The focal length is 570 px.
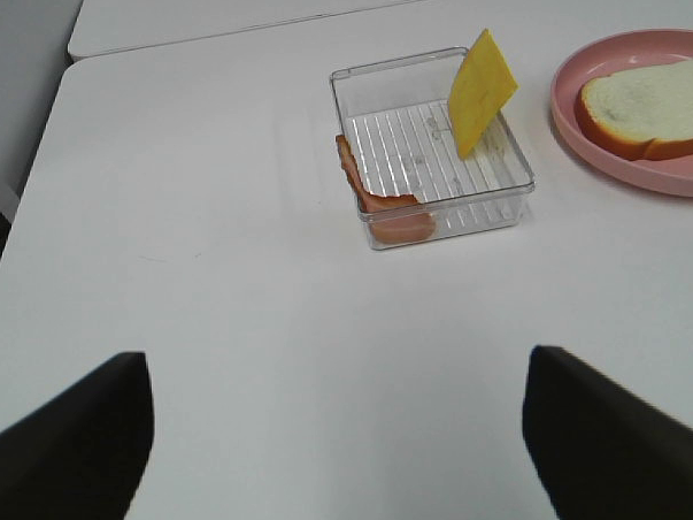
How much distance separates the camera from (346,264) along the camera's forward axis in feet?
1.47

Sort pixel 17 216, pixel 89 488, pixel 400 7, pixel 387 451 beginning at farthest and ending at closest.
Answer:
pixel 400 7
pixel 17 216
pixel 387 451
pixel 89 488

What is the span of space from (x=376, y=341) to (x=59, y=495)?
32.7 centimetres

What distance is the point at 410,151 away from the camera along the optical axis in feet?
1.71

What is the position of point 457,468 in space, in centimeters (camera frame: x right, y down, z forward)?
(6.6, 12.4, 34.5)

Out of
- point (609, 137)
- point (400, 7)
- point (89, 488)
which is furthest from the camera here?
point (400, 7)

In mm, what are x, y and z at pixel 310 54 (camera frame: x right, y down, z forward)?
(-40, -232, 634)

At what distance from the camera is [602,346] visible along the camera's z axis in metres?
0.38

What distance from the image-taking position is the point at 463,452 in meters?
0.35

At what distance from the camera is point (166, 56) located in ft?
2.16

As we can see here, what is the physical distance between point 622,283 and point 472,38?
1.111 ft

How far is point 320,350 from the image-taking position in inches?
15.88

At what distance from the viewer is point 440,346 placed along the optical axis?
15.58 inches

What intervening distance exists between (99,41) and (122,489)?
715mm

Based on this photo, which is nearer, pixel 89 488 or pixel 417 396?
pixel 89 488

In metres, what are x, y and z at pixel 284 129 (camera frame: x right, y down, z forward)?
(-0.062, -0.130, 0.560)

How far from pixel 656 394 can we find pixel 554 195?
0.18 m

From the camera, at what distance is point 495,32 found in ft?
2.05

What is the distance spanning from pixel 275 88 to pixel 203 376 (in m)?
0.34

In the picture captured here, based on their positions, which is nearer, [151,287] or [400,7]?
[151,287]

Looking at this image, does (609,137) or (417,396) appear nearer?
(417,396)

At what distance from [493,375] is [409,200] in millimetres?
161

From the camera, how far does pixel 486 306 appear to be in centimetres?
41.2
